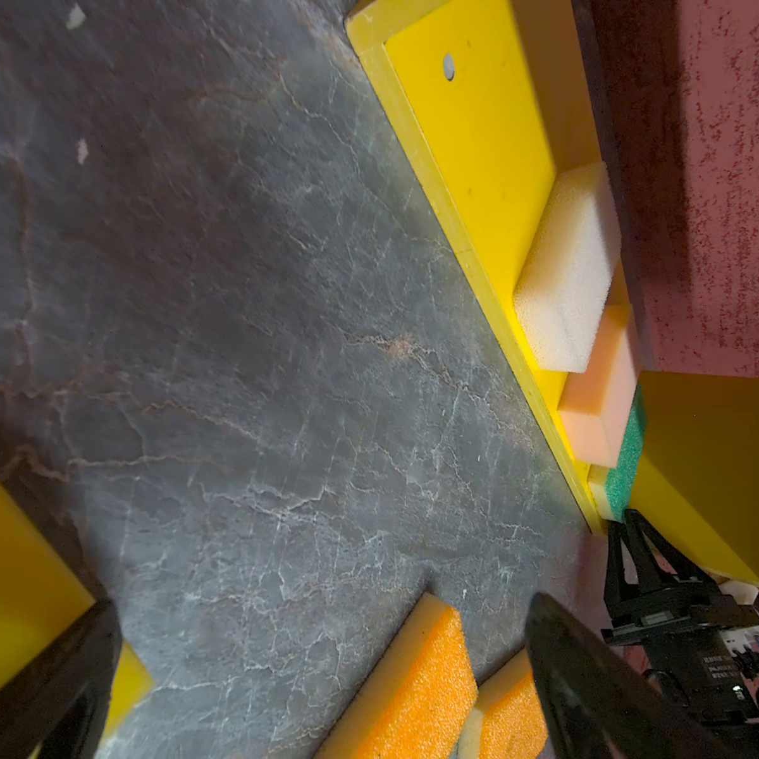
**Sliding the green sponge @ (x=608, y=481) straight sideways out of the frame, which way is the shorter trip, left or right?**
Right

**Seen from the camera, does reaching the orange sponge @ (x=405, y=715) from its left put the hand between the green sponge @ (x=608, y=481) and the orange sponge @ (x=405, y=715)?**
No

